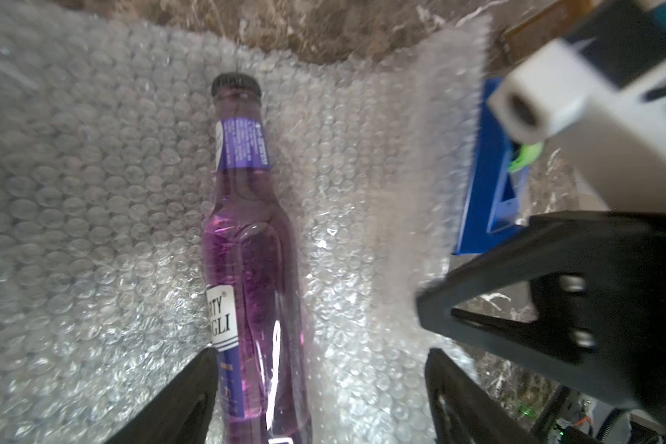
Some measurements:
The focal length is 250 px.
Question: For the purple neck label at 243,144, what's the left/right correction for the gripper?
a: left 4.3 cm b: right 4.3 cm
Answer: a

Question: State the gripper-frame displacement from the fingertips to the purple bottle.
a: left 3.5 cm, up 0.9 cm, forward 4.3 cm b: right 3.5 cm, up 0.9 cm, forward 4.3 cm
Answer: a

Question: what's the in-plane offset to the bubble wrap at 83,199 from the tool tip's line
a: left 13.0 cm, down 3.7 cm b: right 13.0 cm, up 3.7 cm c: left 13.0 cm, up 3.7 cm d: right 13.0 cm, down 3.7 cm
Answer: c

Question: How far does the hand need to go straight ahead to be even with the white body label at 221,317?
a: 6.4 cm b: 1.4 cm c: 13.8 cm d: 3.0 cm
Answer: d

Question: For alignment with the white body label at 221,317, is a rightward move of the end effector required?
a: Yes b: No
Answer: b

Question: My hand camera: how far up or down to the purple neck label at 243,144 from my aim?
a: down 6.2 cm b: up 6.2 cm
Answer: b

